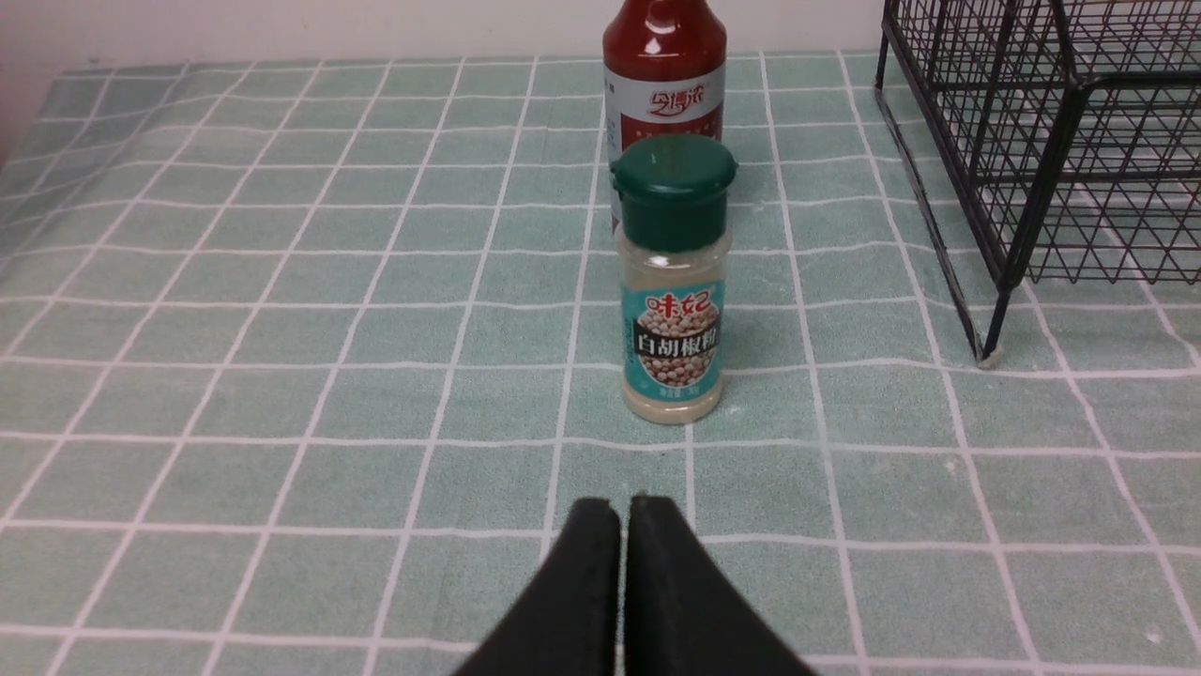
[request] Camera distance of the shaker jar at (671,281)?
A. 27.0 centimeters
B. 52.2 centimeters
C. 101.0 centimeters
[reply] A
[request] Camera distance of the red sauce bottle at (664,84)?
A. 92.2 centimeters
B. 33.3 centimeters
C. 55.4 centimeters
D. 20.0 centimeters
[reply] B
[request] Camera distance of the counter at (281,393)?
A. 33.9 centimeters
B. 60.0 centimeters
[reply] A
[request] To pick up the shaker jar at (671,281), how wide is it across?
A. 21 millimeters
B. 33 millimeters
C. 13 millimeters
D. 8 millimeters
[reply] B
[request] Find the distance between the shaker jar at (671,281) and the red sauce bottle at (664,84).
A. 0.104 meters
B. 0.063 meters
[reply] A
